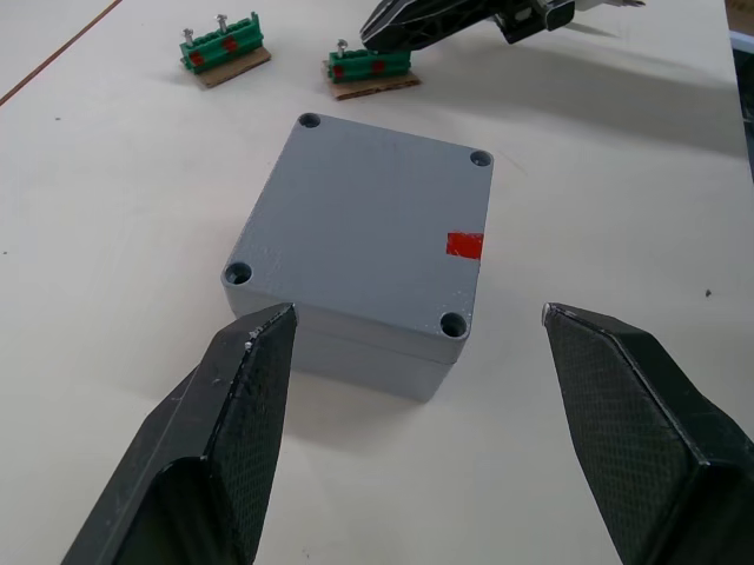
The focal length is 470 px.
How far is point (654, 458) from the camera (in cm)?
6.0
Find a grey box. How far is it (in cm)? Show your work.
Position in the image: (365, 228)
Edge pixels: (247, 224), (476, 281)
Size in pixels = sqrt((476 - 247)^2 + (281 - 224)^2) = 236 px
Real size ≈ 7.1 cm
Distance from the camera = focal length * real size / size in pixels = 470 * 7.1 / 236 = 14.1 cm
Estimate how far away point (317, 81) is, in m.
0.26
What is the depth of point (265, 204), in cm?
14.5
